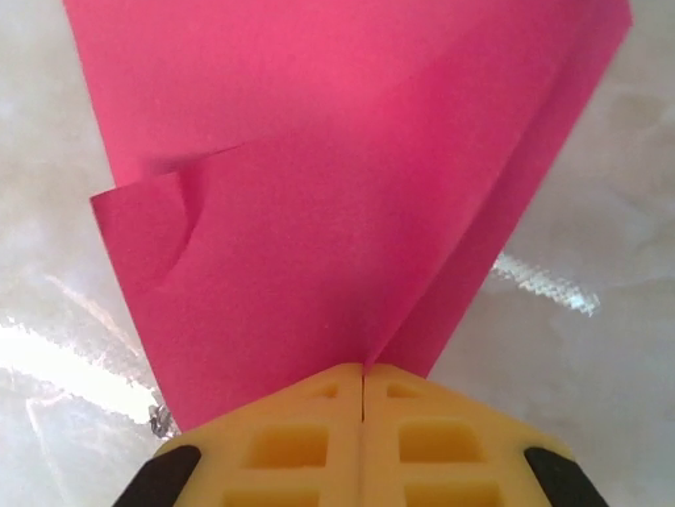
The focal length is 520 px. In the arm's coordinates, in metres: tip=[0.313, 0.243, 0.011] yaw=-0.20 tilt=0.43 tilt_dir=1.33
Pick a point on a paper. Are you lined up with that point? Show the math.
Paper: pixel (354, 62)
Going straight down, the gripper lands at: (365, 387)
Error right in the image ≈ -0.003 m
Error up in the image ≈ 0.060 m
Image right, in the arm's axes = (cos(yaw), sin(yaw)) = (cos(-0.20), sin(-0.20)) = (0.980, -0.199)
Image up, in the arm's axes = (-sin(yaw), cos(yaw)) = (0.199, 0.980)
Move = error right · image right + error up · image up = -0.003 · (0.980, -0.199) + 0.060 · (0.199, 0.980) = (0.009, 0.059) m
New position = tip + move = (0.313, 0.243) + (0.009, 0.059) = (0.322, 0.302) m
Length of the move = √(0.009² + 0.059²) = 0.060 m
Lined up (within 0.02 m)? 0.060 ≥ 0.02, so no
